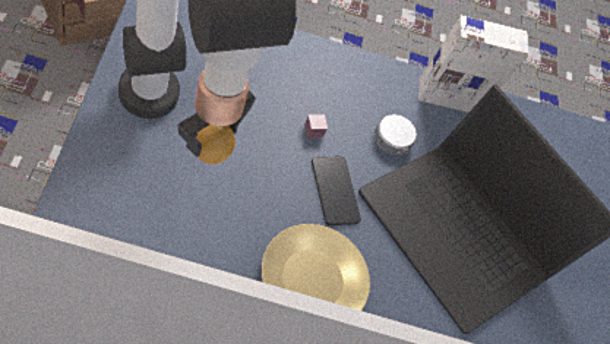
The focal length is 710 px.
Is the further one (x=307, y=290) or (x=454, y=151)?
(x=454, y=151)

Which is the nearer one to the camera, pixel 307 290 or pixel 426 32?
pixel 307 290

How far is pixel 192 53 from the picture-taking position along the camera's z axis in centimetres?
152.6

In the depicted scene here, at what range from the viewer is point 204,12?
2.572ft

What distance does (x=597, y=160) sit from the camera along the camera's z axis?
1.668 meters

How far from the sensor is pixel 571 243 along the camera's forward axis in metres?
1.386

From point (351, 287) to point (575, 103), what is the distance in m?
1.675

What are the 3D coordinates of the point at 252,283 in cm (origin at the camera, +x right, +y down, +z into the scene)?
(-6.3, 13.0, 84.0)

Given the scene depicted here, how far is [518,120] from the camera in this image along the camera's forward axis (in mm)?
1381

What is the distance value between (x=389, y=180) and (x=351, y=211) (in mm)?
115

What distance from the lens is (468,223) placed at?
4.839ft

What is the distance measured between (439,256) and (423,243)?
0.039 meters

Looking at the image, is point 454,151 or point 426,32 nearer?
point 454,151

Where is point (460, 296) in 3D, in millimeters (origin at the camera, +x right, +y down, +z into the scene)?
(288, 233, 1385)

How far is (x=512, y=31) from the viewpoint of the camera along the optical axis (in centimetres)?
148.8

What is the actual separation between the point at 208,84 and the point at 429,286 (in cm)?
68.2

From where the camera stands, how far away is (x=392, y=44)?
260.2 cm
